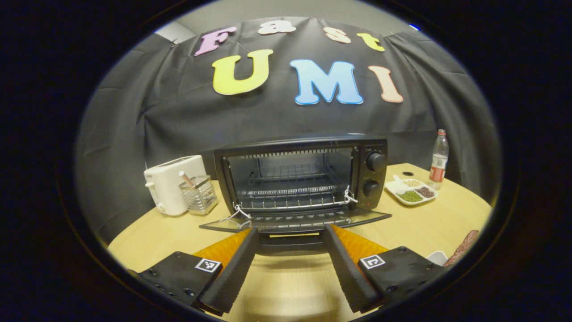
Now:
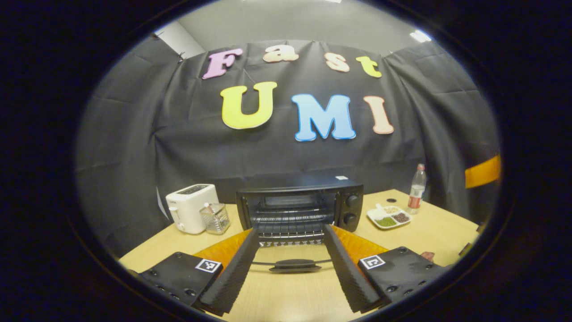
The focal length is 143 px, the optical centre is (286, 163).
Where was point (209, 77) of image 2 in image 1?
[201, 53]
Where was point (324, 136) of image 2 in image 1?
[328, 99]
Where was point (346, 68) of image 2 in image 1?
[348, 40]
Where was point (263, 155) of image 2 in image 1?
[259, 122]
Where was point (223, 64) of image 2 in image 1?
[216, 41]
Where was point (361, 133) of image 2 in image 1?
[368, 99]
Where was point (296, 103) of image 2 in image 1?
[295, 68]
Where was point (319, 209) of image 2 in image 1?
[328, 178]
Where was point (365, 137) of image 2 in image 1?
[373, 104]
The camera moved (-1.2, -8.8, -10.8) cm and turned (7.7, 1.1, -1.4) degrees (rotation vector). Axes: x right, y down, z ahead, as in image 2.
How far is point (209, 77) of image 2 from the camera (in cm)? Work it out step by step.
Match in image 1: (201, 53)
Lens distortion: too large to triangulate
Depth by eye: about 73.3 cm
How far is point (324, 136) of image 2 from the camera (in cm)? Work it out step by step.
Match in image 1: (328, 99)
Lens distortion: too large to triangulate
Depth by eye: about 78.9 cm
